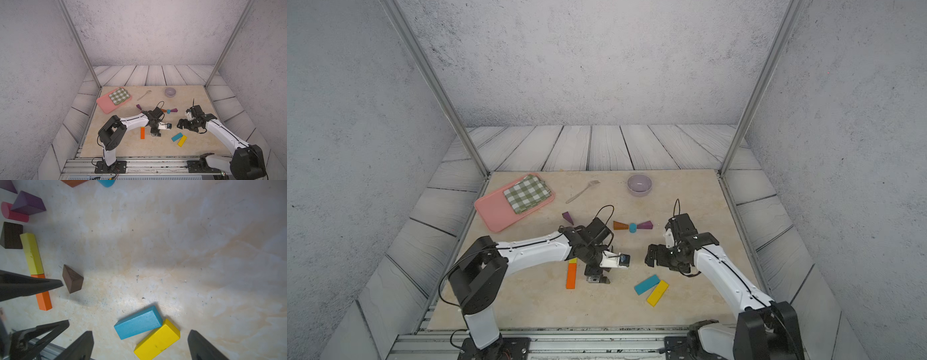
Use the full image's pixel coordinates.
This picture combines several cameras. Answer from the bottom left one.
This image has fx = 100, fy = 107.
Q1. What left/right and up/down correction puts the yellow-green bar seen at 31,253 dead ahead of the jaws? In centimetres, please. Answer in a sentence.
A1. The gripper is lined up with the yellow-green bar seen at 31,253 once it moves 25.7 cm to the left and 2.7 cm up.

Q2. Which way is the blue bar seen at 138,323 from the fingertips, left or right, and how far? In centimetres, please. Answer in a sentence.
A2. The arm's lateral step to align the jaws with the blue bar seen at 138,323 is 0.7 cm to the left.

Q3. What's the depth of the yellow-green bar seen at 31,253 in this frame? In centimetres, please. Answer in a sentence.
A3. In this image, the depth of the yellow-green bar seen at 31,253 is roughly 23.3 cm.

